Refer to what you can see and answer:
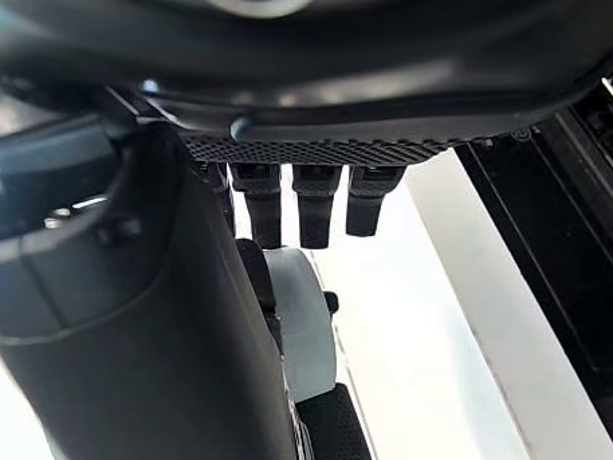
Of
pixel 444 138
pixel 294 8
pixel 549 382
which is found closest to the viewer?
pixel 294 8

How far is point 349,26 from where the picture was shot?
49 mm

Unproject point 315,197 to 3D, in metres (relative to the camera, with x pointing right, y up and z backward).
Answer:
(0.004, 0.013, -0.157)

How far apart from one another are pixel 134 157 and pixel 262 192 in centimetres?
9.5

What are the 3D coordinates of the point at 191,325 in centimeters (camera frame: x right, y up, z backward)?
(-1.7, -1.4, -6.1)

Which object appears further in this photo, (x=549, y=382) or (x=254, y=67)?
(x=549, y=382)

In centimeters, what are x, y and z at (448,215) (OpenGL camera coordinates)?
(8.6, 0.9, -24.9)

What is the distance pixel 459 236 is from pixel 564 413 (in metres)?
0.101

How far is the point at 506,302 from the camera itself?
230mm

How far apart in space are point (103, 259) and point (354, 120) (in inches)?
1.58

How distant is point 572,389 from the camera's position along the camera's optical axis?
212 millimetres

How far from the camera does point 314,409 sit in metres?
0.168

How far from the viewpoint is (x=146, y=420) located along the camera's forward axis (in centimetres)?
6.3

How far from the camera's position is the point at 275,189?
0.151 metres

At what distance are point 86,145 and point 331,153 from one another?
0.163 feet

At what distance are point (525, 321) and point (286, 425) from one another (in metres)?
0.182

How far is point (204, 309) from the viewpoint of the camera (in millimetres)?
63

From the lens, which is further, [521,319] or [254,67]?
[521,319]

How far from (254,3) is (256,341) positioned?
0.057m

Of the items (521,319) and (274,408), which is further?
(521,319)

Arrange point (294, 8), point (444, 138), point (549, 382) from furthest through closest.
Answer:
point (549, 382) → point (444, 138) → point (294, 8)

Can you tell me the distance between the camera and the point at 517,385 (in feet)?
0.718

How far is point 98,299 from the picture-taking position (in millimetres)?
52
